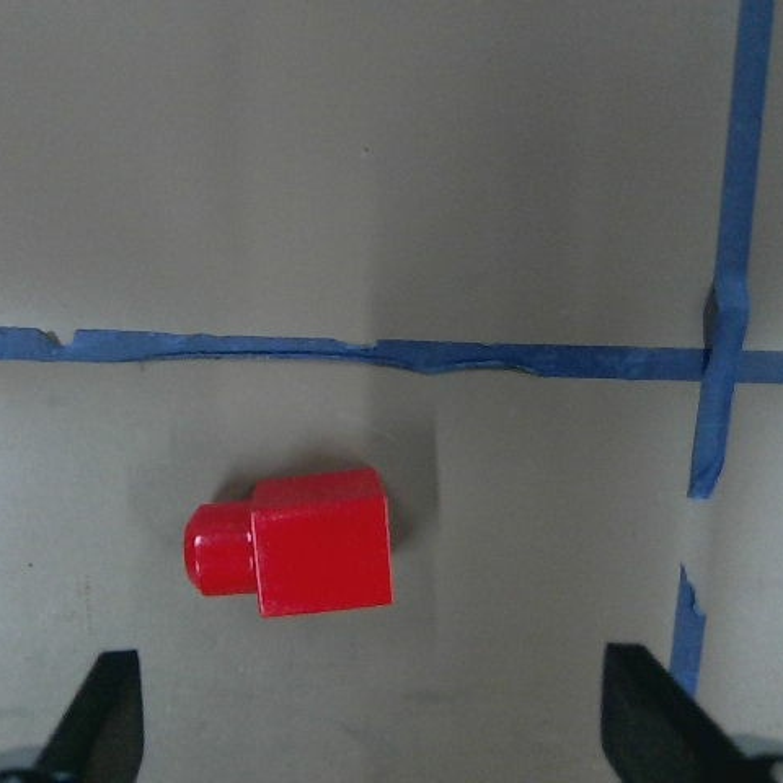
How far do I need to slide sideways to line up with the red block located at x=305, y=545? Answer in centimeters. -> Left: 1.3 cm.
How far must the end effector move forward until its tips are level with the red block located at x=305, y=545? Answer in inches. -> 1.7 in.
